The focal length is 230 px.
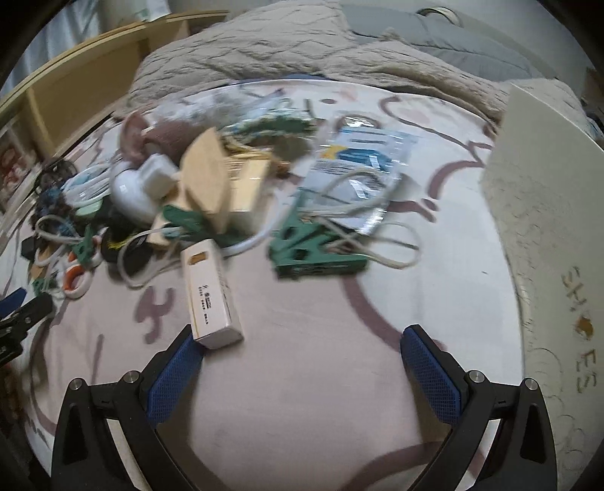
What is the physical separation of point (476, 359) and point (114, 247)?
0.775 ft

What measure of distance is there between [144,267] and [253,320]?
9.1 centimetres

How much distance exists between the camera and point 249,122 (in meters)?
0.151

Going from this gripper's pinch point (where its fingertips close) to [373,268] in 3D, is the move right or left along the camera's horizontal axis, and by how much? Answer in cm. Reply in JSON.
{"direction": "right", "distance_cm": 3.8}

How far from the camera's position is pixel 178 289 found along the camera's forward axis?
0.124 metres

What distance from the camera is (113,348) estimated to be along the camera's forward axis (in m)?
0.100

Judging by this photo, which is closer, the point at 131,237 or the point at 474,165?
the point at 131,237

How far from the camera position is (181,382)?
0.079 metres

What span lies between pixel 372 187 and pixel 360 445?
0.468ft

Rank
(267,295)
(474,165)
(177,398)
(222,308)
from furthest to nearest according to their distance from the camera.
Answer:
(474,165) > (267,295) > (222,308) > (177,398)

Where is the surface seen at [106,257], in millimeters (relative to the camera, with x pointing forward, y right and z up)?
(119, -138, 2)

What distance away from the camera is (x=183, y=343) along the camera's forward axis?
8.8 cm

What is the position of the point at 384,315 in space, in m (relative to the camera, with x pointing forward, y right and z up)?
(0.112, 0.041, -0.028)

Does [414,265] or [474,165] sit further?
[474,165]

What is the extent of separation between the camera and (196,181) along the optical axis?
0.407 feet

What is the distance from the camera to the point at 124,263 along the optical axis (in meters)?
0.123

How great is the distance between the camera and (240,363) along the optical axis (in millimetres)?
101

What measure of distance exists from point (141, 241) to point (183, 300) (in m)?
0.053

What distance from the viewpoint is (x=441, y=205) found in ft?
0.516

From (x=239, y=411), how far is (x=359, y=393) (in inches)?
2.18

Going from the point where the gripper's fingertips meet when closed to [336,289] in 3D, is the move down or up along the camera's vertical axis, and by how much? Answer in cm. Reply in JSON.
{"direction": "up", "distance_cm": 2.1}

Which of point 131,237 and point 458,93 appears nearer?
point 131,237

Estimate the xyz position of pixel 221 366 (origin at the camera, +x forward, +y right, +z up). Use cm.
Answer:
(10.0, -4.0, -5.1)

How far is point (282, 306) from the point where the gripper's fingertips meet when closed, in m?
0.021

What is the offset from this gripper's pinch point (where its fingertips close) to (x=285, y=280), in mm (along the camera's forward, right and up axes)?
(-2, -11, 26)

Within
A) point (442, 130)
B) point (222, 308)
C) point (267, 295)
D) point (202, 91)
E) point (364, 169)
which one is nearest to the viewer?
point (222, 308)

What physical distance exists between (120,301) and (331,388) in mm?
142
